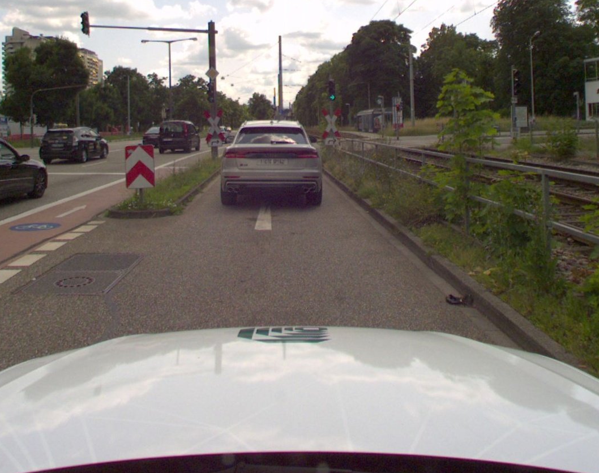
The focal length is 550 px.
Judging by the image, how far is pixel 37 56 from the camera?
57.9 metres

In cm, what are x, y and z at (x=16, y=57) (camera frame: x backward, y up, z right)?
(-5578, 1896, -3092)

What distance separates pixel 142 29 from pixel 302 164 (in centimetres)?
1433

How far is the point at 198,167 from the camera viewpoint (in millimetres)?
17213

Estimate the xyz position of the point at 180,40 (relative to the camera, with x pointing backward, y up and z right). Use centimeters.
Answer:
(-5204, 1930, -1200)

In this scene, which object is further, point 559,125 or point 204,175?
point 559,125

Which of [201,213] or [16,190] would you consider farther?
[16,190]

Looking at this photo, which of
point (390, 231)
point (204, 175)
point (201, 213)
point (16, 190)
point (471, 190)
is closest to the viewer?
point (471, 190)

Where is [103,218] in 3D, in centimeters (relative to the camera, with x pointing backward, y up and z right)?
(-931, 32, -333)

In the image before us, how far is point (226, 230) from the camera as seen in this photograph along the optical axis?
8171mm

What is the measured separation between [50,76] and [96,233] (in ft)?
189

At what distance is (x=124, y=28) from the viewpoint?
20.9 m

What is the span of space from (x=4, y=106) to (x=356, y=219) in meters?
70.5

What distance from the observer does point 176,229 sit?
8117 mm

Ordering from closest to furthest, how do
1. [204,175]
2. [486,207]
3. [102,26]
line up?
1. [486,207]
2. [204,175]
3. [102,26]

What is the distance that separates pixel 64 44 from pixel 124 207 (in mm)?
55038

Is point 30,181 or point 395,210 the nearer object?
point 395,210

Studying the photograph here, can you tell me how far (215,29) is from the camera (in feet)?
68.7

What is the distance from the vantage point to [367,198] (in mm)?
10617

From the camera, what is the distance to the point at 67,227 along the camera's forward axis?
828 cm

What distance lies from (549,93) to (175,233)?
6667 cm

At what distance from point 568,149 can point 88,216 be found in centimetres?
1636

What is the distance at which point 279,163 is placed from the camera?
10.0 metres
